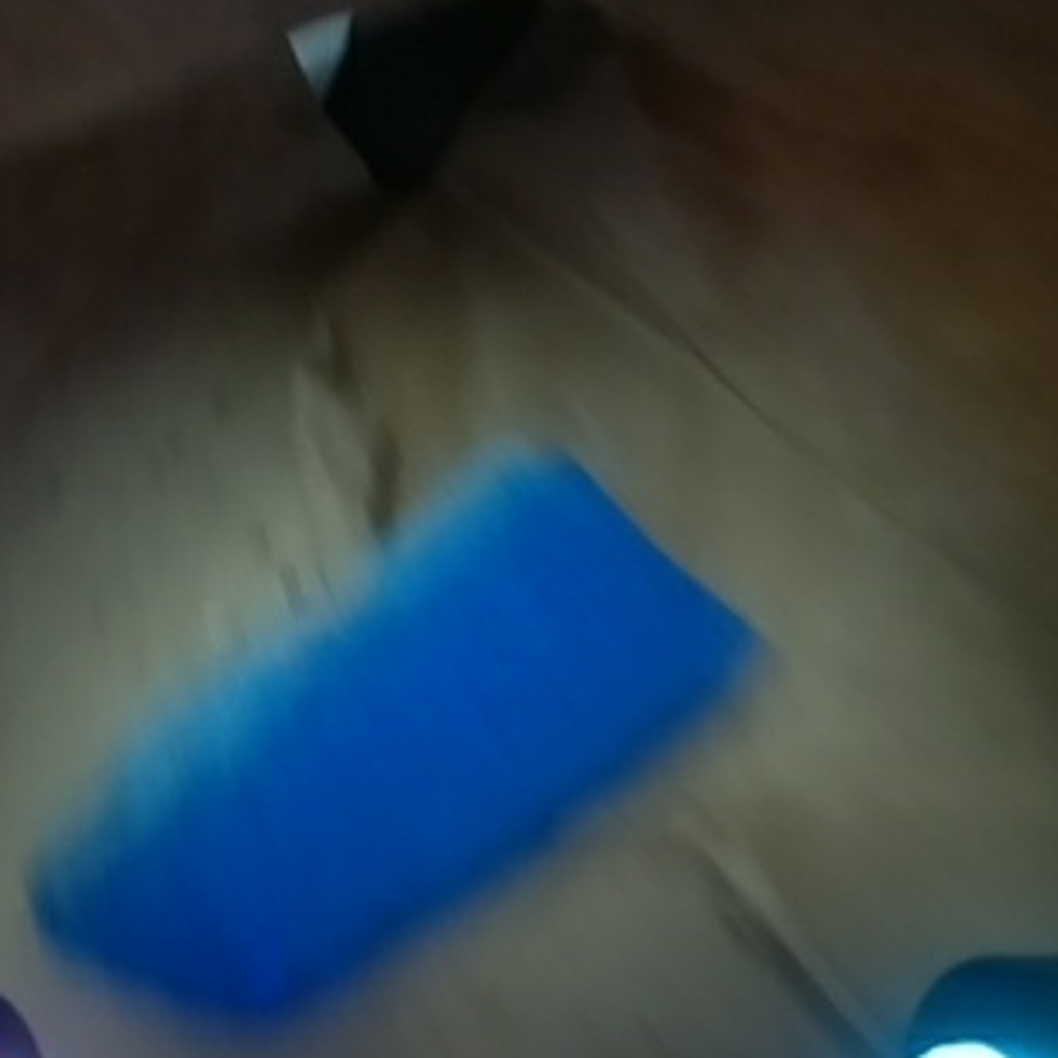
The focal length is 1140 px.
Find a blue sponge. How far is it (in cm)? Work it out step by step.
Pixel: (393, 753)
Endpoints: (115, 974), (650, 542)
Apparent span = √((650 - 115)² + (974 - 542)²) = 688 px
Physical span ≈ 6.6 cm
Depth = focal length × physical span / apparent span = 1140 × 6.6 / 688 = 10.9 cm
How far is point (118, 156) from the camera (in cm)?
12.5
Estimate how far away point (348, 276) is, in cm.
13.3
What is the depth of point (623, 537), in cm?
10.8
